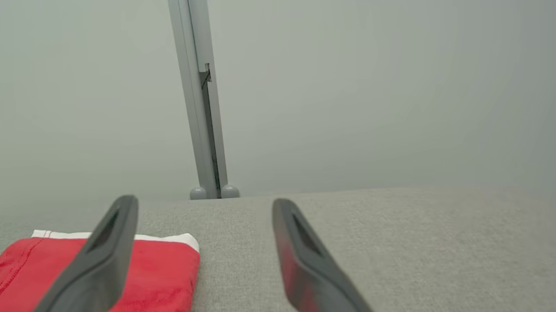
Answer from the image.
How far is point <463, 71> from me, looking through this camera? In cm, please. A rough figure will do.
Approximately 67 centimetres.
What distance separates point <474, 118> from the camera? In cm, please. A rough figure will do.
It's about 70 centimetres away.
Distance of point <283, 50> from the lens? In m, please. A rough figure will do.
About 0.64 metres from the camera.
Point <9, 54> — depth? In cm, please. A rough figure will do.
Estimated at 60 centimetres.
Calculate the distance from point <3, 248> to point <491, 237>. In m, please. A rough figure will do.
They're about 0.52 metres apart.
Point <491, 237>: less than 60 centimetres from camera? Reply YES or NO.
YES.
